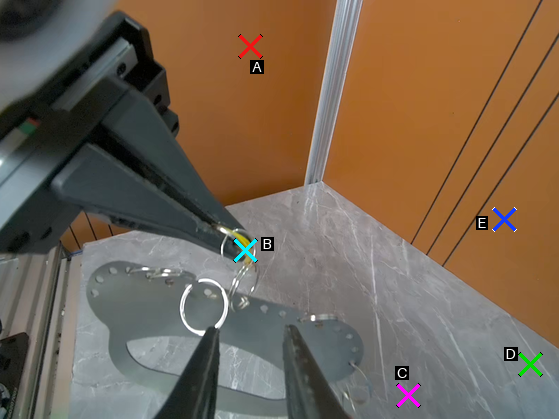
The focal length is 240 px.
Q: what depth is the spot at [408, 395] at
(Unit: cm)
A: About 36.1cm
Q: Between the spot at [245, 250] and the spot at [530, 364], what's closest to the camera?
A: The spot at [245, 250]
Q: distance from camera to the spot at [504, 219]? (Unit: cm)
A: About 47.3cm
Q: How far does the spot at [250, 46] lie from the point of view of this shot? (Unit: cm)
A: About 51.0cm
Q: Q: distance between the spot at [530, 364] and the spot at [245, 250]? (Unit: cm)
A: About 55.2cm
